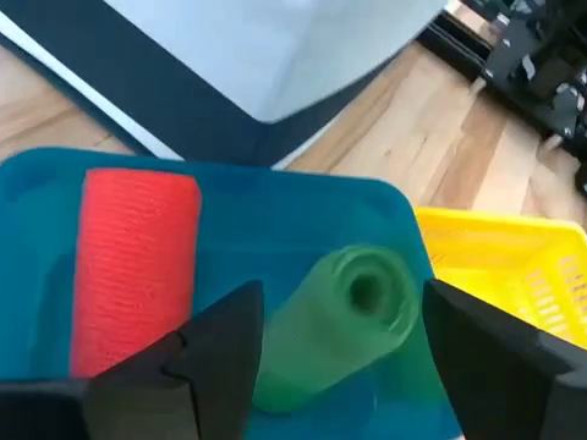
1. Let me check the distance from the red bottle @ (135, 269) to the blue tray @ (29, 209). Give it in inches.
Between the red bottle @ (135, 269) and the blue tray @ (29, 209), the distance is 2.3 inches.
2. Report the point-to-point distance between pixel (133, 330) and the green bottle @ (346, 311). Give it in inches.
The vector from pixel (133, 330) to the green bottle @ (346, 311) has a length of 3.3 inches.
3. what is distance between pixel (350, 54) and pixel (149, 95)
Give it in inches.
The real-world distance between pixel (350, 54) and pixel (149, 95) is approximately 4.1 inches.
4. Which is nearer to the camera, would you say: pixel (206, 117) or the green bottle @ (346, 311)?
In this photo, of pixel (206, 117) and the green bottle @ (346, 311), the one closer to the camera is the green bottle @ (346, 311).
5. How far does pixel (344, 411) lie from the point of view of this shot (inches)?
Pixel (344, 411) appears at a camera distance of 8.2 inches.
